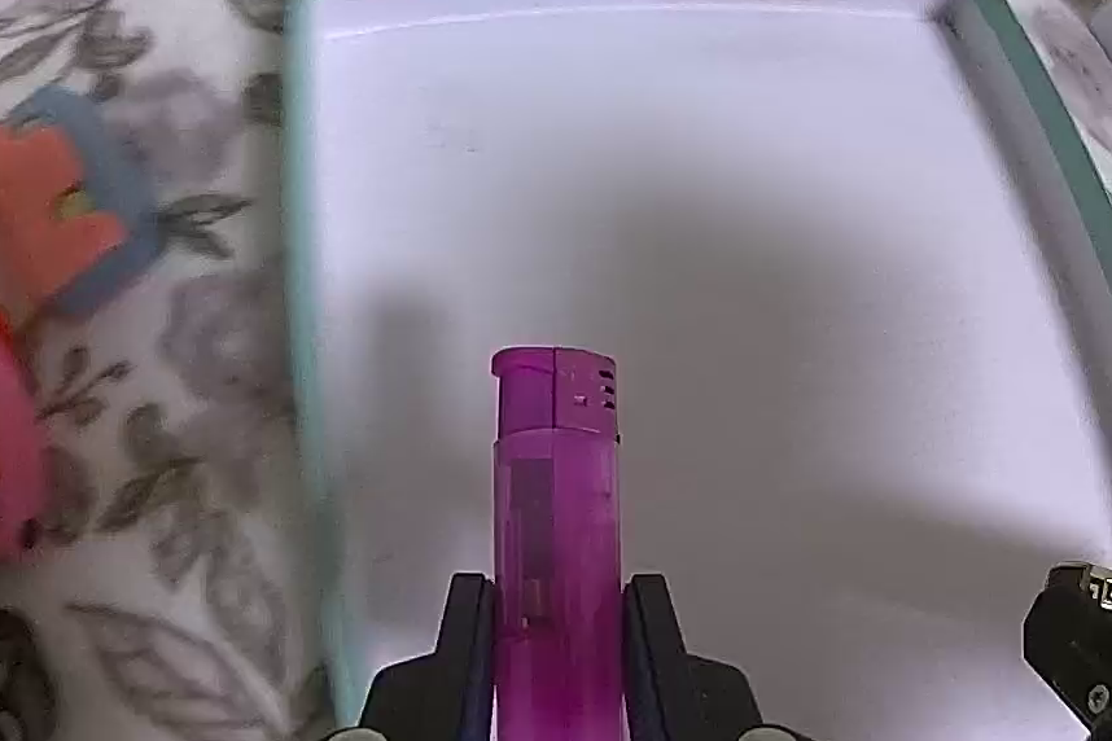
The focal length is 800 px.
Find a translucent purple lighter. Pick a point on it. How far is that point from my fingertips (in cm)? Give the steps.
Where the fingertips would meet: at (547, 602), depth ≈ 13.1 cm
Translucent purple lighter: at (555, 432), depth ≈ 12.3 cm
Forward = object depth − fingertip depth = 12.3 − 13.1 = -0.8 cm
Right of the fingertips ≈ 0.1 cm
Down from the fingertips ≈ -2.9 cm
Total distance = √(forward² + right² + down²) = √((-0.8)² + 0.1² + (-2.9)²) = 3.0 cm
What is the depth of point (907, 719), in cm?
17.5
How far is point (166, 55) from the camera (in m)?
0.214
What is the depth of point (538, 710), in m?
0.110
